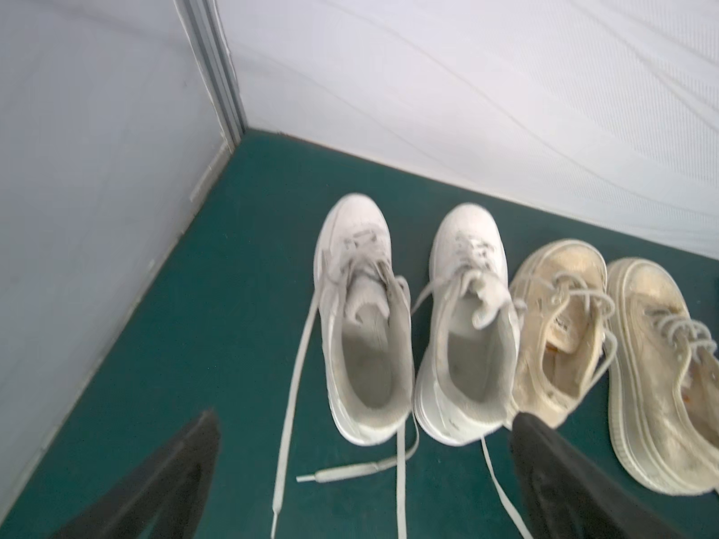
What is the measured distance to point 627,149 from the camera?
36.3 centimetres

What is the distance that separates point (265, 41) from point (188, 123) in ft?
0.483

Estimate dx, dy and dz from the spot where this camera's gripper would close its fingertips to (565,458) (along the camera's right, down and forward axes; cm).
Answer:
(4.7, -0.5, -2.3)

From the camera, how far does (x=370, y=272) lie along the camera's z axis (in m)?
0.290

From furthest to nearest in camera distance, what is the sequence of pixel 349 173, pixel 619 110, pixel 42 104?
pixel 349 173 > pixel 619 110 > pixel 42 104

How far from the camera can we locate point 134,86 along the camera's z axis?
1.073 ft

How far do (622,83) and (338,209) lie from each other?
0.333 meters

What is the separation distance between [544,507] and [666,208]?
1.727ft

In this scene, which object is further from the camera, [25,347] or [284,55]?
[284,55]

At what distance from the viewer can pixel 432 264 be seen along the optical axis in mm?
387

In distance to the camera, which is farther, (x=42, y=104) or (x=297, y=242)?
(x=297, y=242)

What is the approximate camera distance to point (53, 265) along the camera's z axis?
29.6cm

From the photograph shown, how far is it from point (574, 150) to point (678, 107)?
0.097 m

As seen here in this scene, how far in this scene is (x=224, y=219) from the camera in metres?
0.435

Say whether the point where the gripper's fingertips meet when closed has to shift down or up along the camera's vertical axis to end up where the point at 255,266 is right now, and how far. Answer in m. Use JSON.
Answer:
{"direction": "up", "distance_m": 0.052}

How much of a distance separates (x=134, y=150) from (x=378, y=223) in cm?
29.2

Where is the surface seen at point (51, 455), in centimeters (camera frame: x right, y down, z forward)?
(-30.1, 17.1, 30.5)

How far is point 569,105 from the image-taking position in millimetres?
342

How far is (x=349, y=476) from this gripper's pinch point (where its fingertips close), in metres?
0.256

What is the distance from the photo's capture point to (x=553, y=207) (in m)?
0.464

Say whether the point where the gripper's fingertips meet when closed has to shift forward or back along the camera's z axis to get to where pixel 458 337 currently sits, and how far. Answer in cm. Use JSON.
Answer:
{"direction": "forward", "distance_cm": 21.6}

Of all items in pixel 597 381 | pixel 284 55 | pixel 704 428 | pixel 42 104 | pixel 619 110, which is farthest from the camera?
pixel 284 55

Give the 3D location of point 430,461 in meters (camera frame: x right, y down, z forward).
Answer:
(0.074, 0.187, 0.317)

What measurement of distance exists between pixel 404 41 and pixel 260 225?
0.283m

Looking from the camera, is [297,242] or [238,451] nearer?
[238,451]

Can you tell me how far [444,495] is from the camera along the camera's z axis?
1.001ft

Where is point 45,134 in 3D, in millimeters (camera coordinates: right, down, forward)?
(-267, -108, 260)
